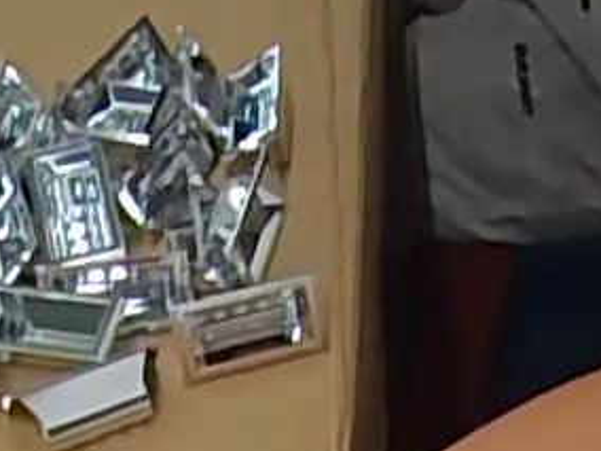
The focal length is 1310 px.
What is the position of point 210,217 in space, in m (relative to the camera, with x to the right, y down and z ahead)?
(-0.043, -0.004, 0.623)

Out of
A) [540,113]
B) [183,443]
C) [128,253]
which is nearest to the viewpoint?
[183,443]

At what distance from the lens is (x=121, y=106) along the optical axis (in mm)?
663

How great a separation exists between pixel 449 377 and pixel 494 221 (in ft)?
0.86

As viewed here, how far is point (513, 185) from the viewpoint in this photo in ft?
3.14

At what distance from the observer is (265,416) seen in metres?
0.55

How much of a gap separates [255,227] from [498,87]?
1.222 ft

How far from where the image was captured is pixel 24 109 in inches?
26.86

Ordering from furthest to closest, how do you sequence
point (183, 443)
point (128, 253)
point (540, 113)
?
point (540, 113) → point (128, 253) → point (183, 443)

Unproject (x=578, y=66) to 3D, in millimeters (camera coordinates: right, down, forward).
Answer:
(206, -117, 968)

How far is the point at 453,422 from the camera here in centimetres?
122.5

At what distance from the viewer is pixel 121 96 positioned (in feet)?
2.18

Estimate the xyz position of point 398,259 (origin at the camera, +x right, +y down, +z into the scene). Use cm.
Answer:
(8.2, 2.8, 108.5)

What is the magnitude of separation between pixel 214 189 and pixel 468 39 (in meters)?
0.41

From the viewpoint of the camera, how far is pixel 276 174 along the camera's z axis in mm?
626

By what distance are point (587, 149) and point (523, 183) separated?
52mm

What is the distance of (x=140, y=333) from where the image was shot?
0.58 meters

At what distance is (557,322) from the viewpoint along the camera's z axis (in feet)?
3.98

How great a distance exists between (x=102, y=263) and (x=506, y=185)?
447 mm

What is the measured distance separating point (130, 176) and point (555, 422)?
24.0cm

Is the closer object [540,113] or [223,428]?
[223,428]
